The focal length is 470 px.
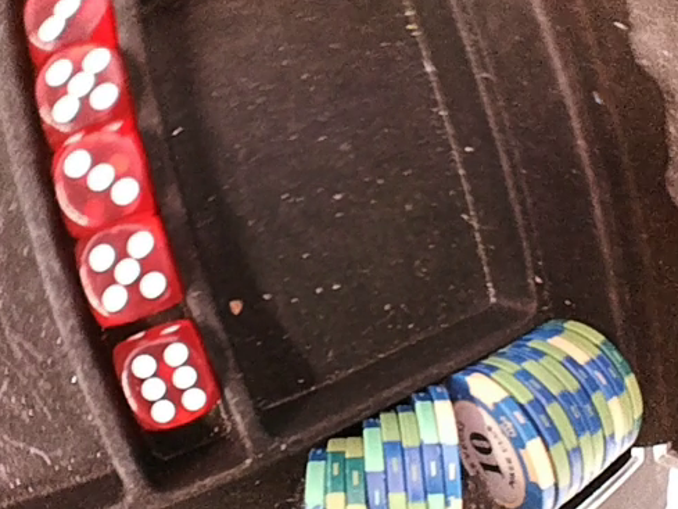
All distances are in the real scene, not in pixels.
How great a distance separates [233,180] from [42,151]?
1.50 inches

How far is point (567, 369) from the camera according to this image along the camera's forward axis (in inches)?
3.58

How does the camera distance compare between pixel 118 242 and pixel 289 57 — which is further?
pixel 289 57

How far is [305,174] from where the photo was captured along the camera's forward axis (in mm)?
98

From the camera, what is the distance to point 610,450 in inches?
3.42

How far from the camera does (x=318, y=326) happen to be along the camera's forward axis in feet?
0.323

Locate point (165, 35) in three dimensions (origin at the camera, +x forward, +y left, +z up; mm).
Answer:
(86, 36, 45)

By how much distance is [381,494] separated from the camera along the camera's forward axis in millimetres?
71

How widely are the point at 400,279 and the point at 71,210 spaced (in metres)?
0.069

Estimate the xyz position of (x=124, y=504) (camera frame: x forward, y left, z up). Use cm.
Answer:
(7.5, 4.1, -4.6)

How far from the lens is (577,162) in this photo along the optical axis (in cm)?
8.9

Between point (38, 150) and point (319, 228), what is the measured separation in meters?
0.058

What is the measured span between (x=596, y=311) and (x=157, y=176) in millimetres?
95

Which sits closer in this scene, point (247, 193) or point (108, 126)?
point (108, 126)

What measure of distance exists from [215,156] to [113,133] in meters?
0.023

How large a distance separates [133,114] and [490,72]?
3.01 inches

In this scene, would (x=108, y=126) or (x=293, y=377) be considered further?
(x=293, y=377)

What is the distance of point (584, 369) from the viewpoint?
0.297ft

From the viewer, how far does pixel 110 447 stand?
7.5cm

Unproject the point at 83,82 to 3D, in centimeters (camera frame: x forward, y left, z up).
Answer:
(6.8, 4.3, 2.9)

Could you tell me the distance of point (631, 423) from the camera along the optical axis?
8.8 cm
